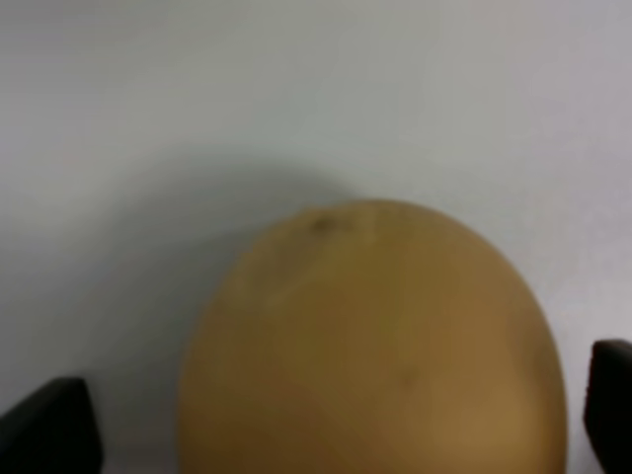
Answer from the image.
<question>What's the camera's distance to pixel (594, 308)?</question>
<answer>roughly 12.4 cm</answer>
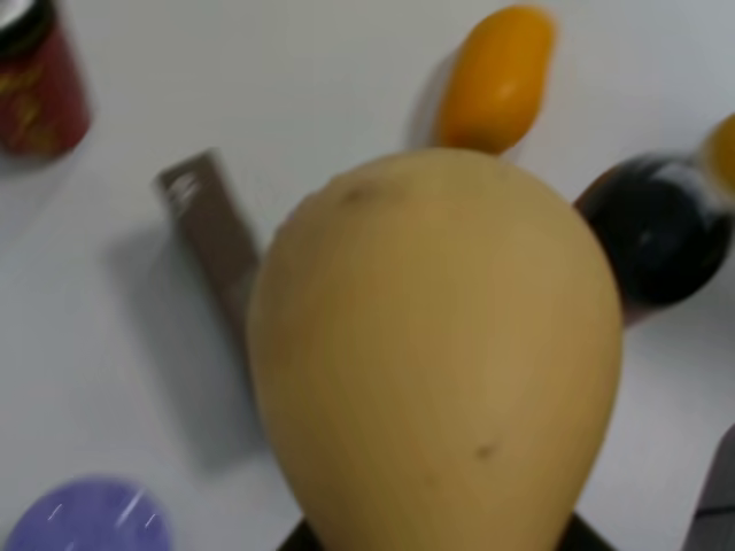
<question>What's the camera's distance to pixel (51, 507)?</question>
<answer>roughly 35.9 cm</answer>
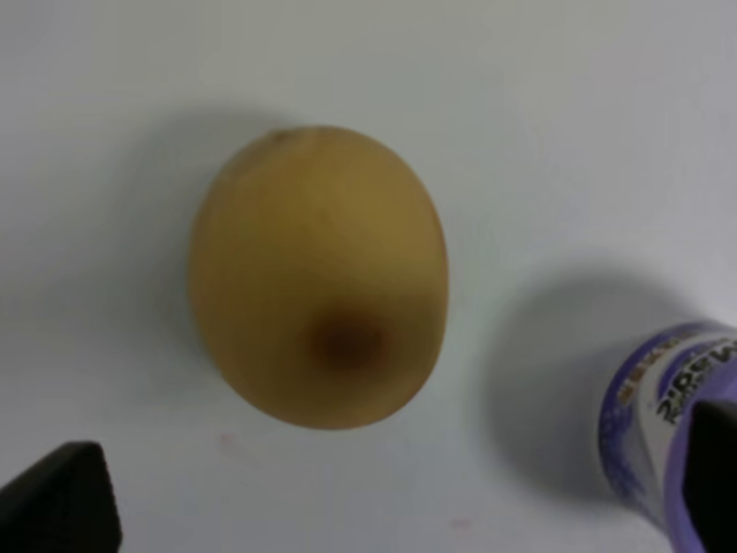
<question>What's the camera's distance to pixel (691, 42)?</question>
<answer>roughly 19.7 cm</answer>
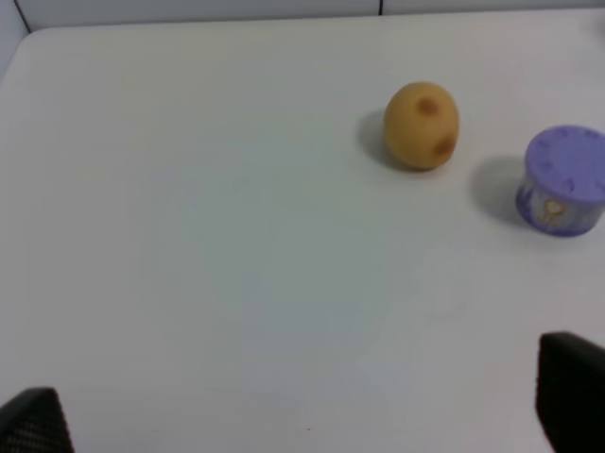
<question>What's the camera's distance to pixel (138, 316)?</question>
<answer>roughly 40.5 cm</answer>
